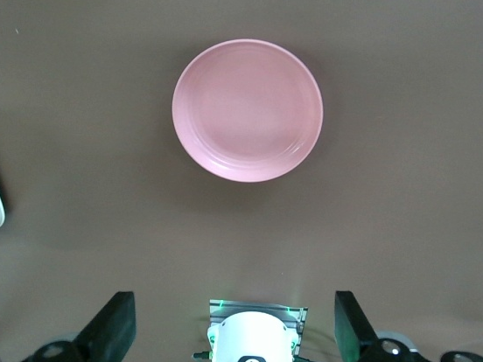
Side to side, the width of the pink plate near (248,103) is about 0.198 metres.
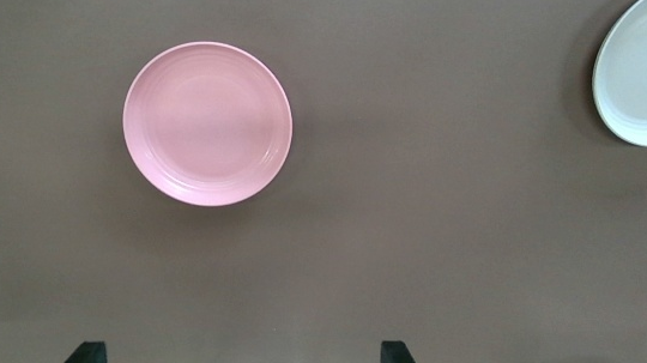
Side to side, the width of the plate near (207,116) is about 0.199 metres.
